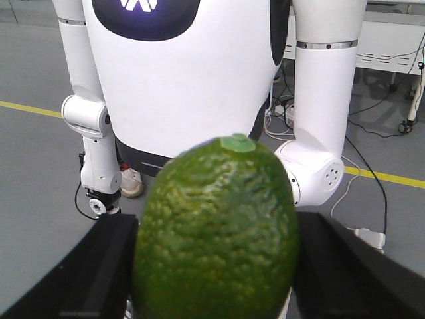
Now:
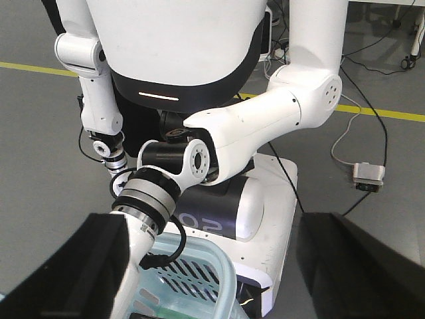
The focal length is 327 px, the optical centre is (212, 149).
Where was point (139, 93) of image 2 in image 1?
[141, 162]
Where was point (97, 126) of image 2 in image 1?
[95, 184]
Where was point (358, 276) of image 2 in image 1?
on the gripper
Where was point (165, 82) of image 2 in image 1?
[167, 155]
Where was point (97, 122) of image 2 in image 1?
[96, 181]
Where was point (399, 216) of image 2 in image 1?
hidden
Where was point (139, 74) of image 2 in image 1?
[143, 146]
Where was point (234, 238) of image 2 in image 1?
hidden
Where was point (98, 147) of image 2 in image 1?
[94, 205]
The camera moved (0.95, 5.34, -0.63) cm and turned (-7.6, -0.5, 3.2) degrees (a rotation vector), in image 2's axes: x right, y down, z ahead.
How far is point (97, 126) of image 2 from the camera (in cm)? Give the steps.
In image 1: (95, 184)
Lens distortion: small
With the camera's turn undone = (95, 184) rotated by (7.6, 0.5, -3.2) degrees = (100, 147)
Parallax in y = 147 - 126 = 21 px
Pixels from centre = 147 - 149 = -2 px
Depth = (focal length × move down - pixels from centre × move ahead) / parallax = (327 × 5.34 - (-2) × (-0.63)) / 21 = (1746.18 - 1.26) / 21 = 1744.92 / 21 = 83.1 cm
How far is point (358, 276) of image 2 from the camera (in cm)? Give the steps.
In image 1: it moves with the camera, so can't triangulate
Estimated depth ≈ 8.9 cm
